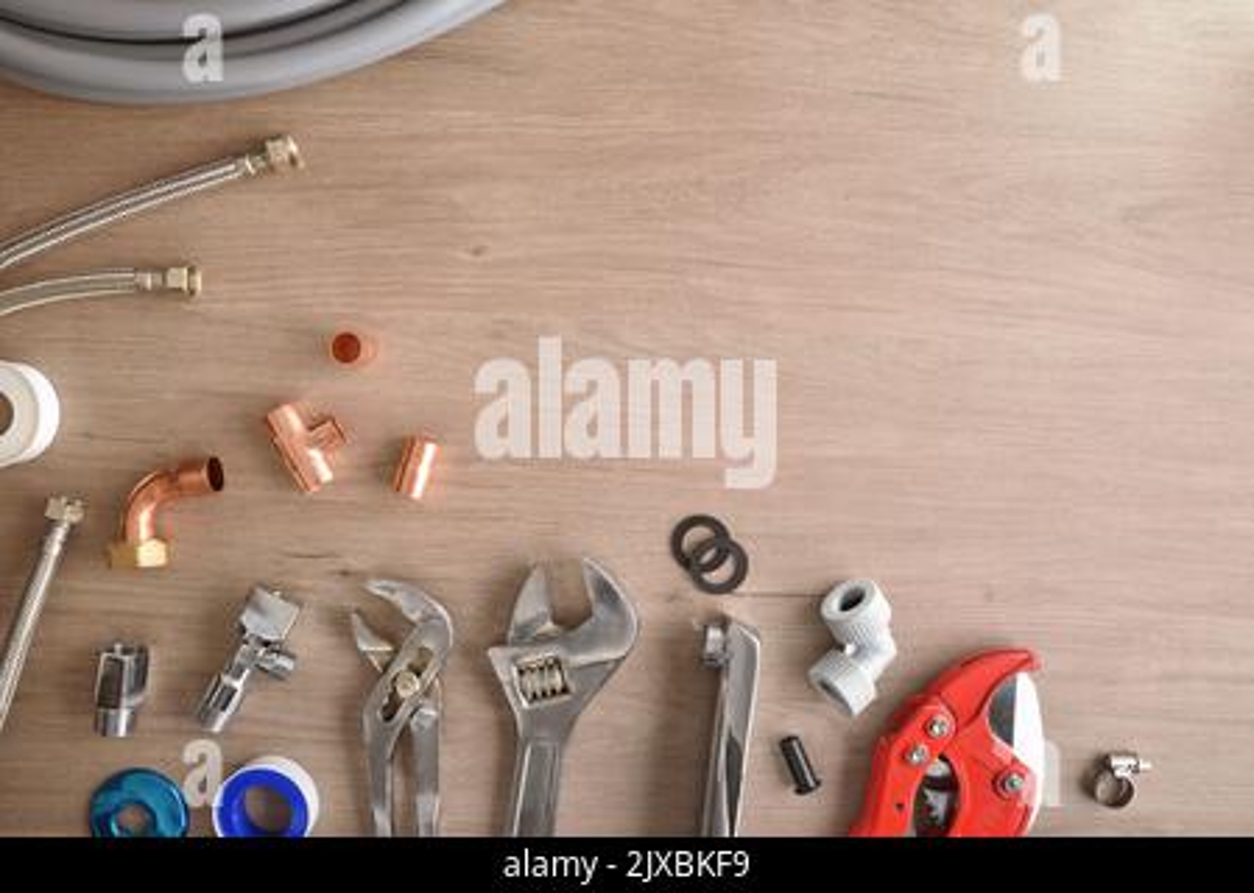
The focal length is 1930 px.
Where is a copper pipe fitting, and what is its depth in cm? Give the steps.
Location: (152, 503)
Opposite edges: (113, 565), (208, 459)
Size in the image = sqrt((208 - 113)**2 + (565 - 459)**2) = 142 px
Actual size ~ 6.5 cm
Distance = focal length * actual size / size in the image = 1930 * 6.5 / 142 = 88.3 cm
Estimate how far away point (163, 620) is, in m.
0.90
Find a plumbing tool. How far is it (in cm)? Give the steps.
Location: (557, 685)
Opposite edges: (515, 835), (587, 559)
Size in the image = sqrt((587 - 515)**2 + (835 - 559)**2) = 285 px
Actual size ~ 13.1 cm
Distance = focal length * actual size / size in the image = 1930 * 13.1 / 285 = 88.7 cm
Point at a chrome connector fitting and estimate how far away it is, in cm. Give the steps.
Location: (252, 657)
Opposite edges: (208, 729), (283, 598)
Size in the image = sqrt((283 - 208)**2 + (729 - 598)**2) = 151 px
Actual size ~ 6.9 cm
Distance = focal length * actual size / size in the image = 1930 * 6.9 / 151 = 88.2 cm
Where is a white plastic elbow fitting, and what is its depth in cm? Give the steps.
Location: (856, 646)
Opposite edges: (847, 715), (864, 581)
Size in the image = sqrt((864 - 847)**2 + (715 - 581)**2) = 135 px
Actual size ~ 6.1 cm
Distance = focal length * actual size / size in the image = 1930 * 6.1 / 135 = 87.2 cm
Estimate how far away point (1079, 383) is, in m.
0.89
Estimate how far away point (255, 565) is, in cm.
89.6
